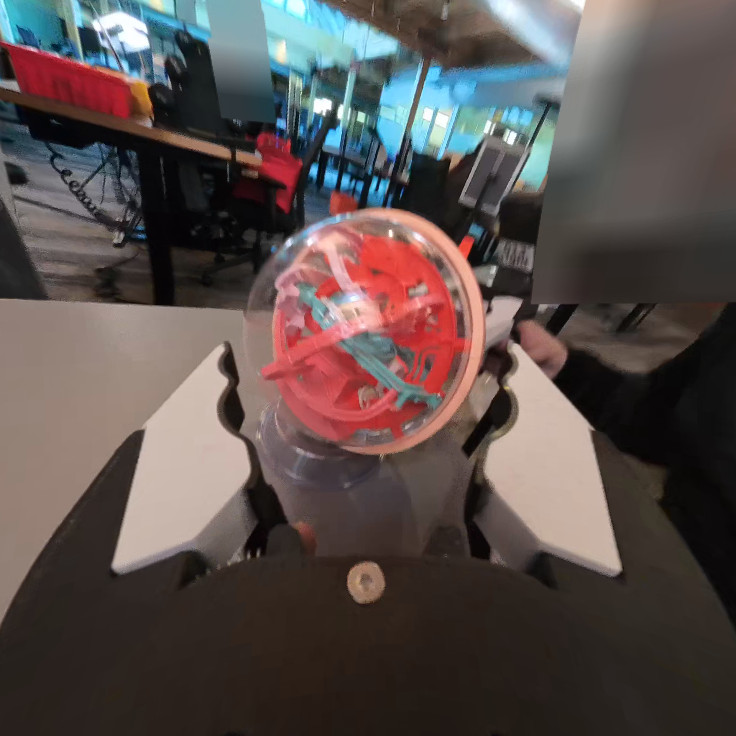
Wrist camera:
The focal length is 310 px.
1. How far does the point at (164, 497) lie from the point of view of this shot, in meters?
I'd say 0.066 meters.
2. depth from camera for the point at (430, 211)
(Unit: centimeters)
Looks like 222.6 centimeters.
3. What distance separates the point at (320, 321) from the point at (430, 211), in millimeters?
Straight line: 2379 millimeters.
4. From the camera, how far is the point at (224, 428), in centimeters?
The depth is 8.3 centimeters.
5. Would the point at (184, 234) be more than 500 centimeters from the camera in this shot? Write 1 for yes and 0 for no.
0
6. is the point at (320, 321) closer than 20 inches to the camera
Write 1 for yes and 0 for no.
1
